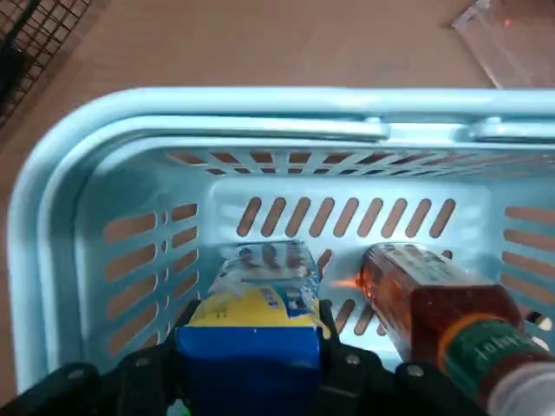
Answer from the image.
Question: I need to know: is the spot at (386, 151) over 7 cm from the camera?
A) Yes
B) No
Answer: A) Yes

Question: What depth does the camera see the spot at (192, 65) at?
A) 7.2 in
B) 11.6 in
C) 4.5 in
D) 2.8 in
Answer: B) 11.6 in

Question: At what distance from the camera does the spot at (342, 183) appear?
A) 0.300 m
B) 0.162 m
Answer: A) 0.300 m

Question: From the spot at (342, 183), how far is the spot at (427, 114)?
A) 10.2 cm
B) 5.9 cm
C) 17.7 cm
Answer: C) 17.7 cm

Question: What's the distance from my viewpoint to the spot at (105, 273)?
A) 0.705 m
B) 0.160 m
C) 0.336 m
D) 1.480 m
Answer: B) 0.160 m

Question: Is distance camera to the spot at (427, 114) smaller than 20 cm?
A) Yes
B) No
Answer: A) Yes

